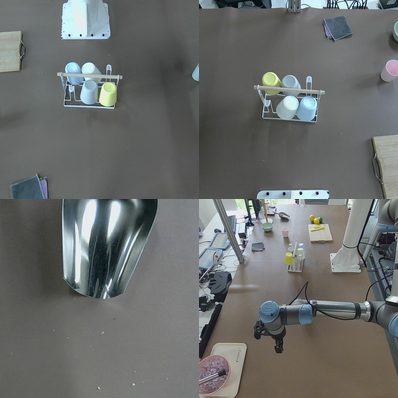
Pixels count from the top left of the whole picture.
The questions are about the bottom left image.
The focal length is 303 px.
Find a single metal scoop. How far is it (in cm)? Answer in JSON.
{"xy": [107, 234], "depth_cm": 32.4}
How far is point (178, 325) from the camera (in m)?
0.347
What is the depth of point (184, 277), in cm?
34.8
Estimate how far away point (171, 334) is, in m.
0.347
